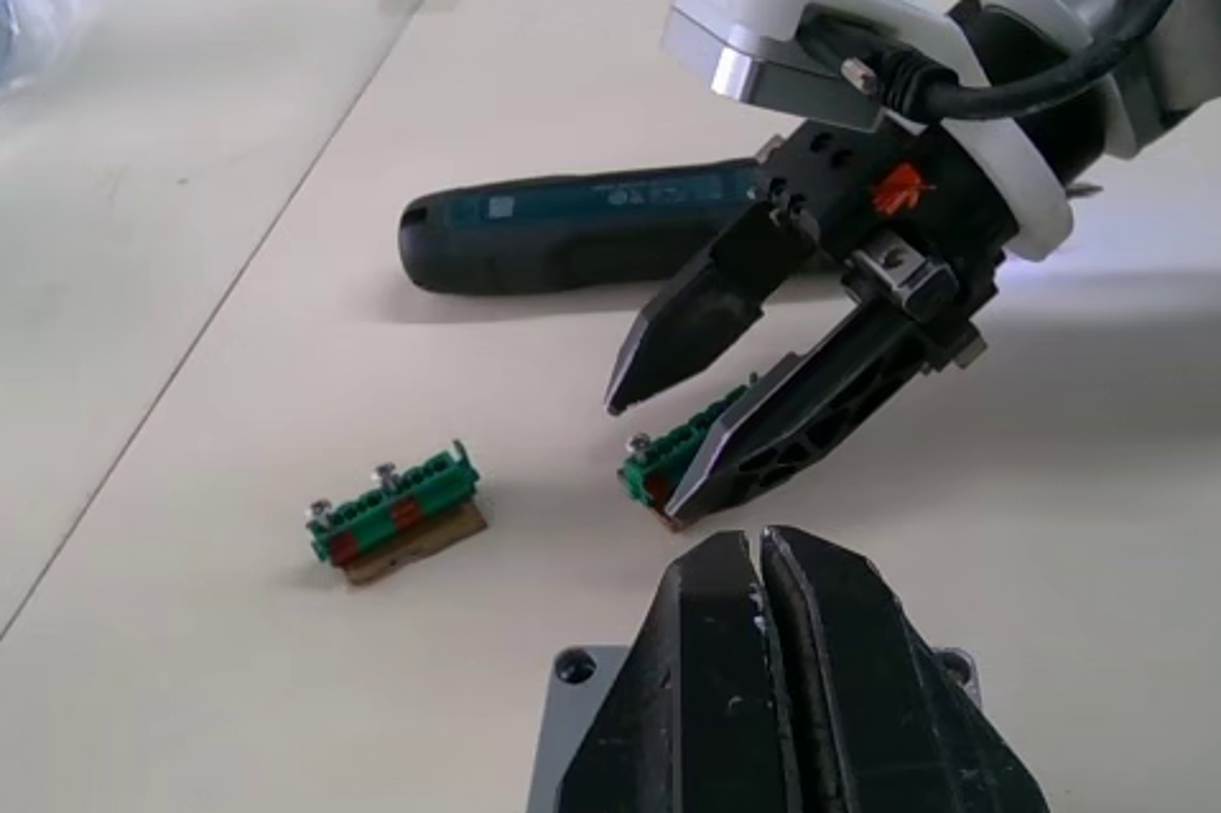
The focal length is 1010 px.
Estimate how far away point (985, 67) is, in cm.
23.5
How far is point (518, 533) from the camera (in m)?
0.289
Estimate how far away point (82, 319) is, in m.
0.392
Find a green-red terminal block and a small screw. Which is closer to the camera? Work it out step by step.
Green-red terminal block: pixel (416, 510), depth ≈ 28.7 cm
Small screw: pixel (852, 70), depth ≈ 20.2 cm
Comparison: 20.2 < 28.7
Closer to the camera: small screw
